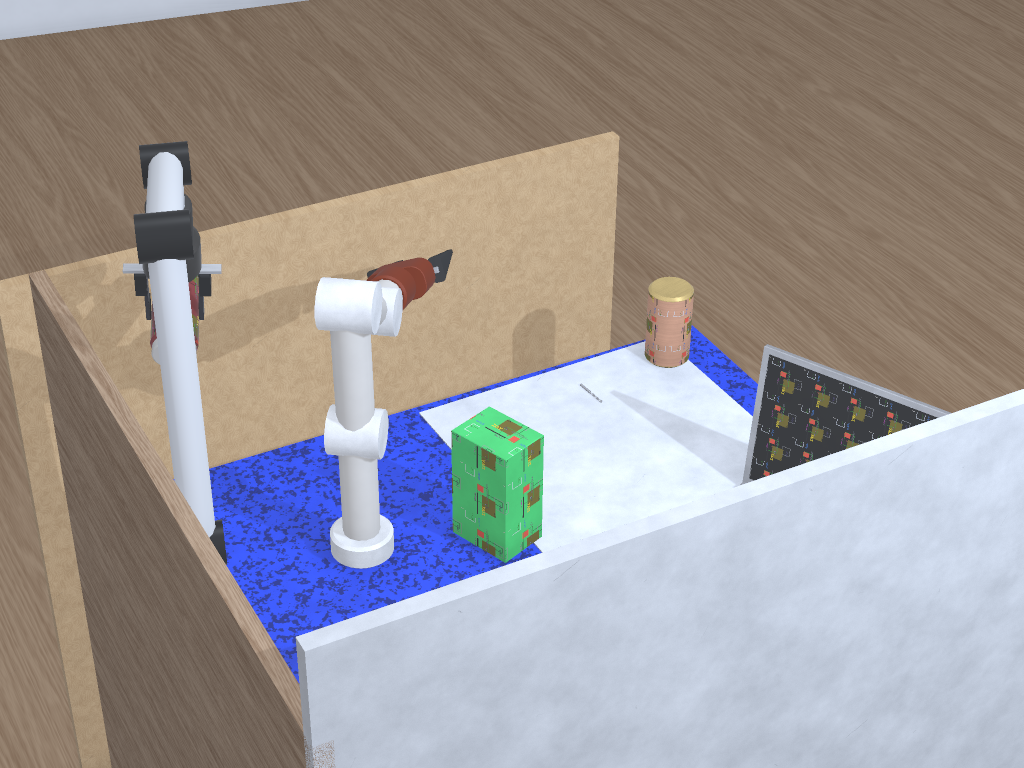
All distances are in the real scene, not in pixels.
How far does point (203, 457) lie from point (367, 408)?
21.0 cm

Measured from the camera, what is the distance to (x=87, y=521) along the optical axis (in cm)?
232.9

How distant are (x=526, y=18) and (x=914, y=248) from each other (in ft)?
5.408

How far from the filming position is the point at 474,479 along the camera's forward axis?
231.0cm

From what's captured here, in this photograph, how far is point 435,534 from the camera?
7.849 ft

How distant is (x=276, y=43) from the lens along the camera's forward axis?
542.3 cm

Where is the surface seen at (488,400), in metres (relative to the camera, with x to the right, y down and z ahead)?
(-0.034, 0.024, 2.637)

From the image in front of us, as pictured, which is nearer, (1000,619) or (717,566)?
(717,566)

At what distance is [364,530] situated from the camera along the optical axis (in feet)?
7.604

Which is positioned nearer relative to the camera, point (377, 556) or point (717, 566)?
point (717, 566)

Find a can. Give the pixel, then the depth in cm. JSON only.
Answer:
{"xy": [669, 322], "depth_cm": 265.7}

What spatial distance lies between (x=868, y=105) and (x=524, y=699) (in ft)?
12.176

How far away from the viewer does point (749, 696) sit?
6.108 ft

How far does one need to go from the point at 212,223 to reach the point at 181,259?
102.32 inches

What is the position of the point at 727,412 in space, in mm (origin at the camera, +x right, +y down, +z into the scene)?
(307, 41, 2616)

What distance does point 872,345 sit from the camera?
4.122m

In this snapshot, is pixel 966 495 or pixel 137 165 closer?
pixel 966 495

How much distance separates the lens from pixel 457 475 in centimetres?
233.1
